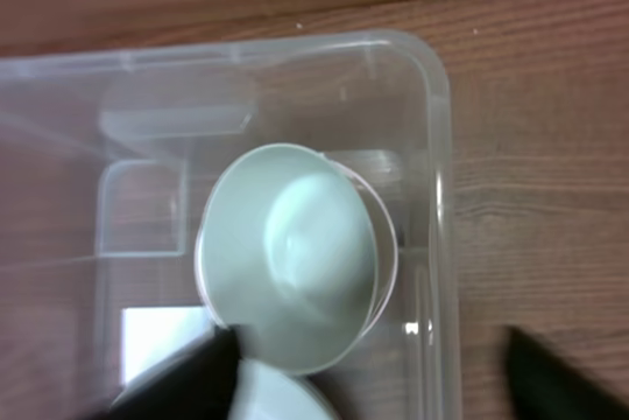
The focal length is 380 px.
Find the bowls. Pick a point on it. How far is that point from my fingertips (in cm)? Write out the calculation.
Where the fingertips would meet: at (366, 347), depth ≈ 9.5 cm
Bowls: at (295, 250), depth ≈ 25.5 cm
Forward = object depth - fingertip depth = 25.5 - 9.5 = 16.0 cm
Right of the fingertips ≈ -4.8 cm
Down from the fingertips ≈ -0.7 cm
Total distance = sqrt(forward^2 + right^2 + down^2) = sqrt(16.0^2 + (-4.8)^2 + (-0.7)^2) = 16.7 cm
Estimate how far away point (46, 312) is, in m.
0.295
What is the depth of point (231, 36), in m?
0.302
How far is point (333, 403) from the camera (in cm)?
26.7
